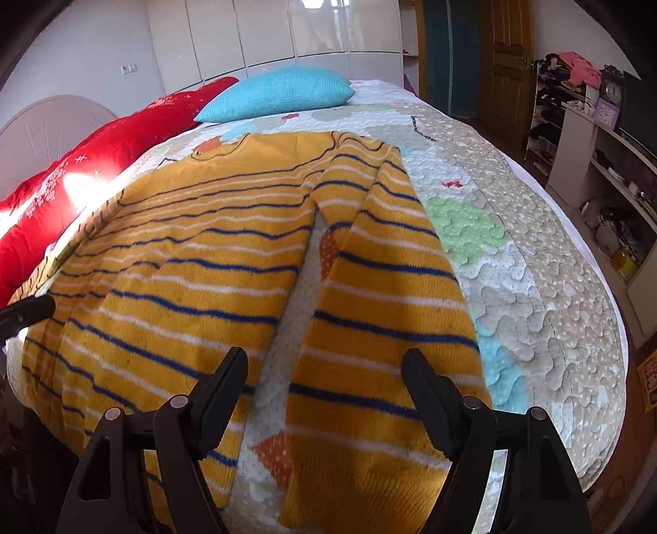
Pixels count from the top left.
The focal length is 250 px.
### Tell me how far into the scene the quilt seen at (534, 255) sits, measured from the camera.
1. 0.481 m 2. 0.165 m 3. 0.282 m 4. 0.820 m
2

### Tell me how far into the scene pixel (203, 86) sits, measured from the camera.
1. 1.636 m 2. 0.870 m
2

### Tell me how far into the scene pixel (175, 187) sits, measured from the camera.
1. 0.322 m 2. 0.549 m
1

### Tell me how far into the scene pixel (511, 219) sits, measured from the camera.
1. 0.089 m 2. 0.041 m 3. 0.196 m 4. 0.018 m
3

